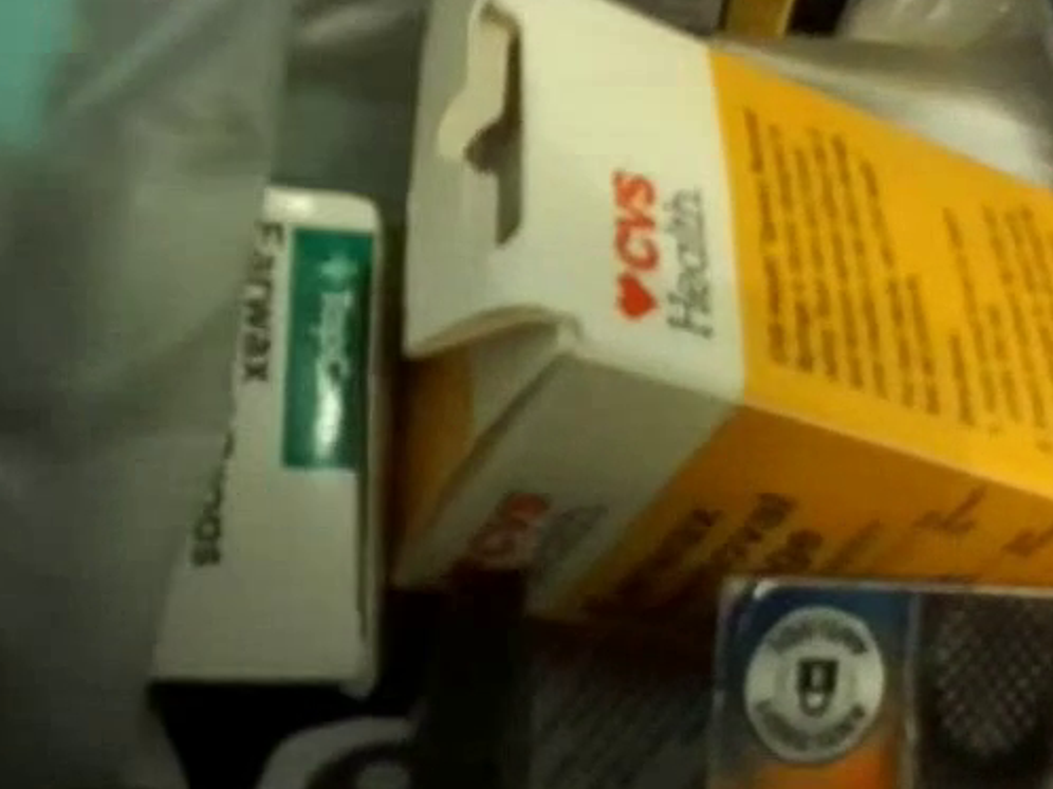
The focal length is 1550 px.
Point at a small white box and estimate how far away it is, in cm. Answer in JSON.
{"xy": [294, 515], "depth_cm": 13.2}
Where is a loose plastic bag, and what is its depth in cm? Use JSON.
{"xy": [72, 388], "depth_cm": 11.8}
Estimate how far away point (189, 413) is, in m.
0.125
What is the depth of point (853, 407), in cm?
13.8
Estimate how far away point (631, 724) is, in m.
0.155
